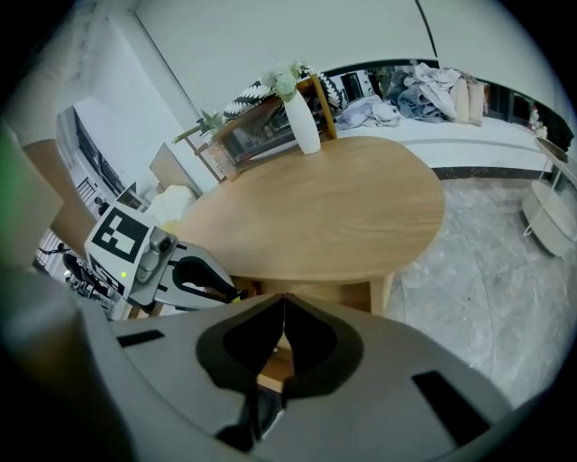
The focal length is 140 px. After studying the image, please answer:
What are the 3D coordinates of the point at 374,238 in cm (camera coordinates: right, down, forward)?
(10.9, 1.2, 15.3)

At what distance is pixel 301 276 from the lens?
16.4 centimetres

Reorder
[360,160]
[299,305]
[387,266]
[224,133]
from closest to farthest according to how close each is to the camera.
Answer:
[299,305] → [387,266] → [360,160] → [224,133]

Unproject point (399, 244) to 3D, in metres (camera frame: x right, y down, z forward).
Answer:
(0.133, 0.018, 0.133)

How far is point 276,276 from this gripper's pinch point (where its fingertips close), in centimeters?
7.4

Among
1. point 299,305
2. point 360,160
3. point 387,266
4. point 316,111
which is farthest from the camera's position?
point 316,111

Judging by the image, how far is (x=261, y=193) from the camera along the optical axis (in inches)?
14.51

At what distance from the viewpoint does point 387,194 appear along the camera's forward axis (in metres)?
0.185

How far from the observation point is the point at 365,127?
60.5 cm

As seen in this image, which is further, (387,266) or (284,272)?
(284,272)

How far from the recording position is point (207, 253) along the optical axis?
20.2cm

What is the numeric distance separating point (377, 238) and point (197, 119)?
1.478 m

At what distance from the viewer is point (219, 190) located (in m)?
0.611

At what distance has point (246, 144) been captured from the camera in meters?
1.346

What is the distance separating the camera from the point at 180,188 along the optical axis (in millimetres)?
1217

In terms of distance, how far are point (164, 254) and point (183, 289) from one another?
2.06 inches

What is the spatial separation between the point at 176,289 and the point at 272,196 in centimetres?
26.9

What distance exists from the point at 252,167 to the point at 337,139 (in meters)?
0.397

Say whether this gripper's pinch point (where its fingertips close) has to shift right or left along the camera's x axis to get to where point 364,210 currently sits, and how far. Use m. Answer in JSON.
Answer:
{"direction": "right", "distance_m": 0.122}

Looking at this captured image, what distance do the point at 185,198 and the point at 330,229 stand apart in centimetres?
150.6

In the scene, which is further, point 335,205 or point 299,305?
point 335,205

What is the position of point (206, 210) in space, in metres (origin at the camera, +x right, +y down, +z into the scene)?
(-0.318, -0.073, 0.499)

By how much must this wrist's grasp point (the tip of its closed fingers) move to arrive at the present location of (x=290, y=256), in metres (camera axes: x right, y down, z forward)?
(0.013, -0.014, 0.084)

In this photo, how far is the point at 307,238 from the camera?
0.652ft

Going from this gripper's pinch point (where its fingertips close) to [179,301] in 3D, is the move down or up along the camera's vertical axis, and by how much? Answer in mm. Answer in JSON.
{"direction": "down", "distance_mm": 37}

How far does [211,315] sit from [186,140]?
87.7 centimetres

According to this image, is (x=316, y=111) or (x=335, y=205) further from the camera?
(x=316, y=111)
